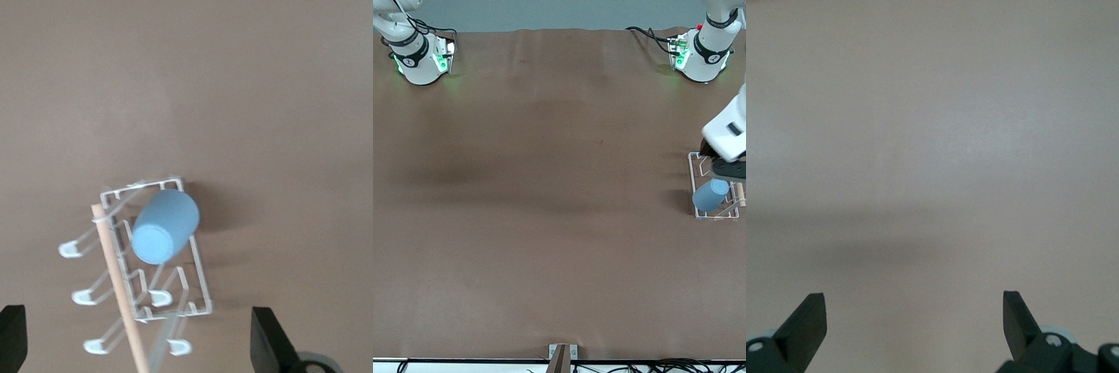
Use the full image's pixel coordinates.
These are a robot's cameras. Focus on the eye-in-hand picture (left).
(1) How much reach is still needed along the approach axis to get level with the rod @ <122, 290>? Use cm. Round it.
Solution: Roughly 29 cm ahead of the tips.
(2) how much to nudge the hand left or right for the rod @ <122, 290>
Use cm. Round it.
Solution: About 4 cm to the left.
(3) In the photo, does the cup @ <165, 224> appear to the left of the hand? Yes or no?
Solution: no
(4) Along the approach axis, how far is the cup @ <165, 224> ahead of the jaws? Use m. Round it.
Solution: Still 0.29 m.
